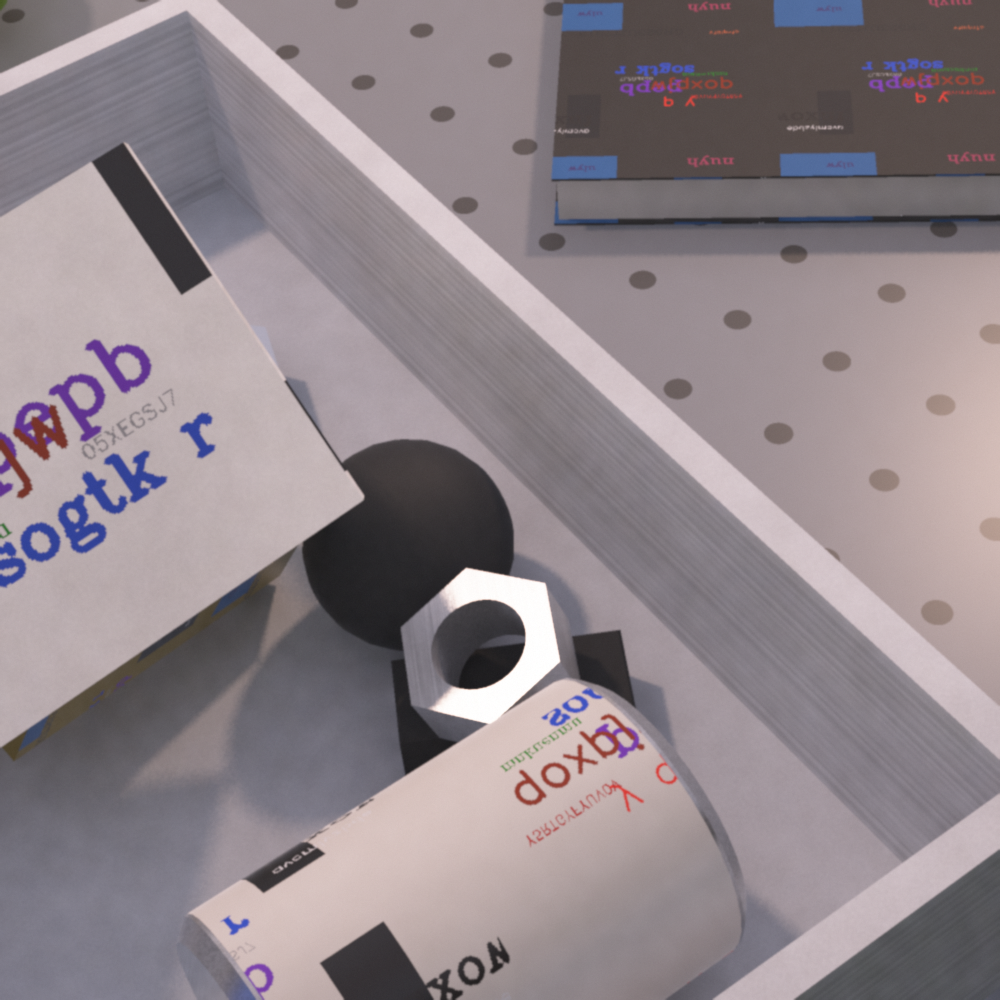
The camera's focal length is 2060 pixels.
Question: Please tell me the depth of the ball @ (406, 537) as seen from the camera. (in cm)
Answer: About 52.4 centimeters.

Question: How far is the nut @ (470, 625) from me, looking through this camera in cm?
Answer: The nut @ (470, 625) sits about 52.3 centimeters away.

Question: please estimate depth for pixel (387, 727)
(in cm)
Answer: That's 54.9 centimeters.

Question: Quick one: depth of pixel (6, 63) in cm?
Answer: Close to 75.7 centimeters.

